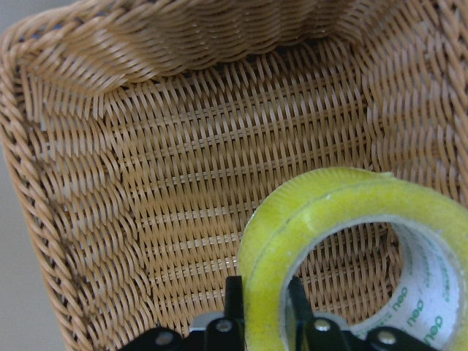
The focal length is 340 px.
How far sideways, vertically and forward or back is the tape from the tool tip? Say it as you would aloud.
=> Two centimetres right, then five centimetres up, then three centimetres back
How far sideways, vertically and forward or back is the yellow basket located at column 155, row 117 from the tool tip? Say it as you would aloud.
=> Seven centimetres left, then nine centimetres up, then eight centimetres forward
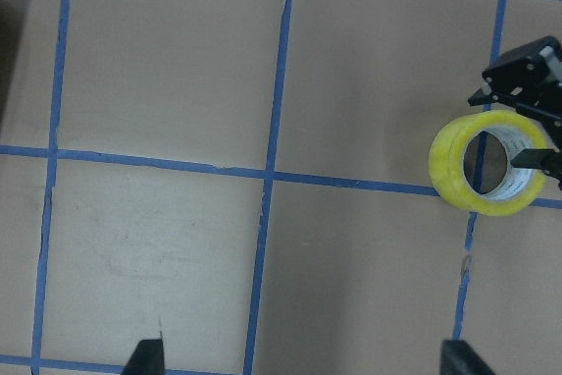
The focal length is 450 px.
How far sideways, vertically and forward or back is the tape located at column 521, row 185 from the tool tip? Say it as you would aloud.
=> Twenty-six centimetres right, then two centimetres up, then thirty-four centimetres forward
